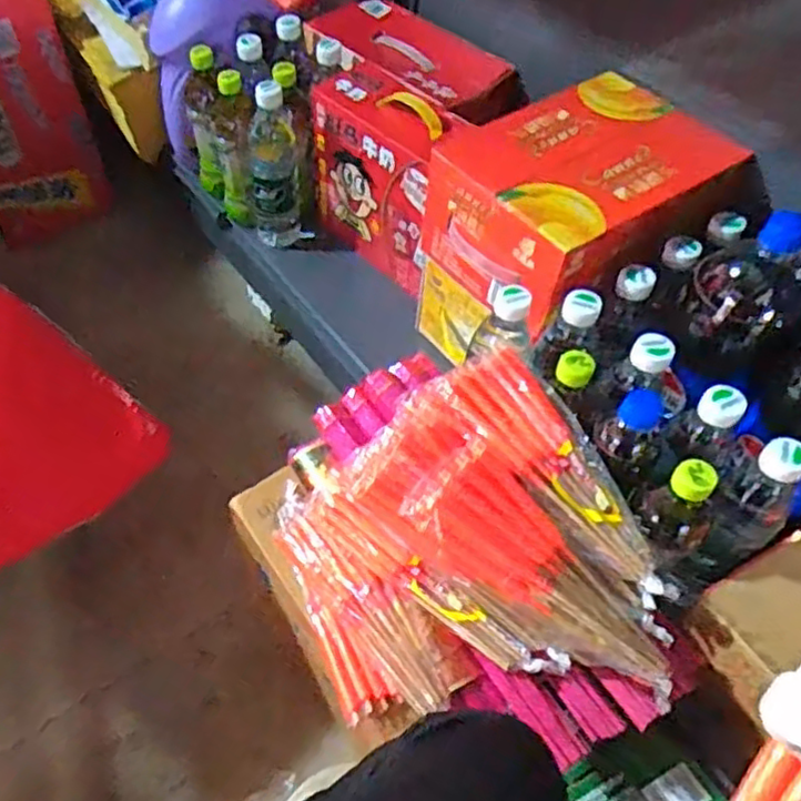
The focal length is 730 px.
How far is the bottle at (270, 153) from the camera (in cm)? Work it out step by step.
Opposite edges: (268, 79), (276, 247)
Physical span ≈ 23.3 cm
Span in pixels = √((276 - 268)² + (247 - 79)²) = 168 px
Depth = focal length · physical span / span in pixels = 730 · 23.3 / 168 = 101.2 cm
